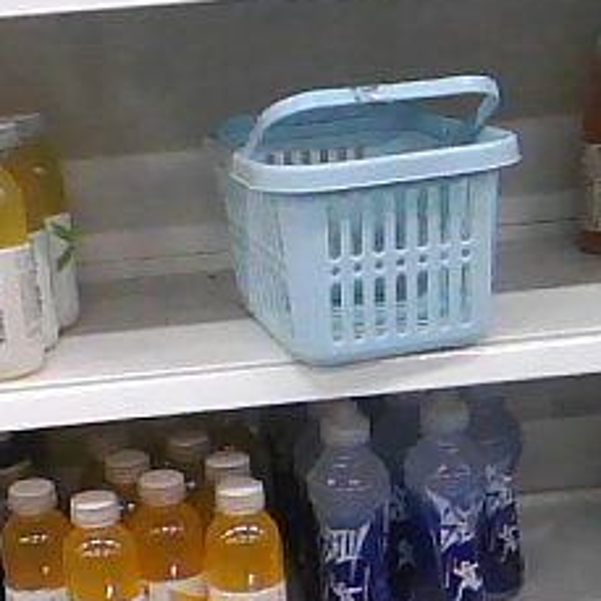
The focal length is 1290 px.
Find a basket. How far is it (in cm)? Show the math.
Position in the image: (360, 195)
Opposite edges: (356, 87), (397, 351)
Size in the image = √((397 - 356)² + (351 - 87)²) = 267 px
Physical size ≈ 19.4 cm
Distance = focal length × physical size / size in the image = 1290 × 19.4 / 267 = 93.7 cm
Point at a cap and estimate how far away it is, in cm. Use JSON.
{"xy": [98, 510], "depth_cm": 104.1}
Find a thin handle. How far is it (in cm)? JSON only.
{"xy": [465, 85], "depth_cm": 90.5}
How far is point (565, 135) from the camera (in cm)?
129.3
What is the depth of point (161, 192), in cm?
128.9
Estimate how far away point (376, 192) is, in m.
0.911
